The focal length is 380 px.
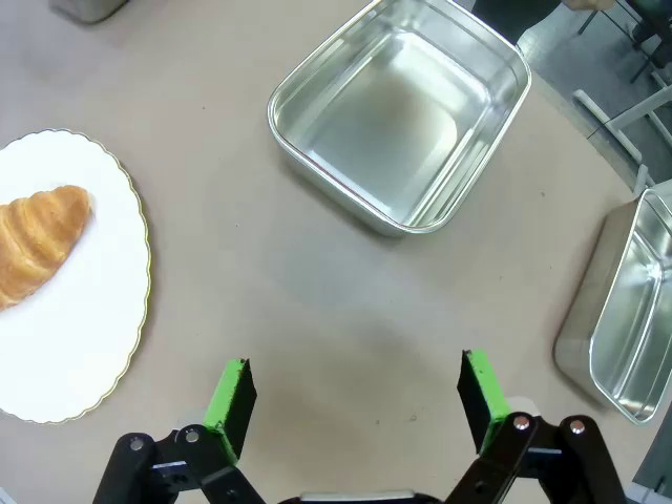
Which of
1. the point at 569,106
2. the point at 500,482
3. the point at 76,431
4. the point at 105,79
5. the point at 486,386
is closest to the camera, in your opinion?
the point at 500,482

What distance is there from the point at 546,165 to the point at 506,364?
0.568ft

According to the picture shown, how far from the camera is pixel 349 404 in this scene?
0.801 feet

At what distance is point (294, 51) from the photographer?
0.890 ft

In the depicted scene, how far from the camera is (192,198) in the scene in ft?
0.81

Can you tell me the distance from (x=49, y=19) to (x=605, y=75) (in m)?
2.19

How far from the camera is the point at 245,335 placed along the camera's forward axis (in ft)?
0.79

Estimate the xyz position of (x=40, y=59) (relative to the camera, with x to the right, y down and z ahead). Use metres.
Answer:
(-0.282, -0.191, 0.242)

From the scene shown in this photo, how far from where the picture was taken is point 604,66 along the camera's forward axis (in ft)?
4.75

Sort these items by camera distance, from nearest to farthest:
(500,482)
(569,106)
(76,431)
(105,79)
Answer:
(500,482), (76,431), (105,79), (569,106)

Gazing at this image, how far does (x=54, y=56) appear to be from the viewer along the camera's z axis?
24.4 centimetres

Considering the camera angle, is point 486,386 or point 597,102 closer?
point 486,386

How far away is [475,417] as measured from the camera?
118 mm

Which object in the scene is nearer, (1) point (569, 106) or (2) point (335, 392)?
(2) point (335, 392)

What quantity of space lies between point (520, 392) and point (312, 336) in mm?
169

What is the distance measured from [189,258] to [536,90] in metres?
0.33

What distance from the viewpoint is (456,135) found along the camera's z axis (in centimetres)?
27.8

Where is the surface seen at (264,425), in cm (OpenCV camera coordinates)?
(-4.9, 11.1, 23.5)

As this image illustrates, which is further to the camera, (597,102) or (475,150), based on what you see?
(597,102)

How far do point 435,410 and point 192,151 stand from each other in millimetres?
254

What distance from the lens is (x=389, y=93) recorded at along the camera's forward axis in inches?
10.87

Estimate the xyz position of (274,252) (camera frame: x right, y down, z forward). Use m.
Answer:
(-0.041, -0.005, 0.251)

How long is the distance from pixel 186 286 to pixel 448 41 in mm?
278
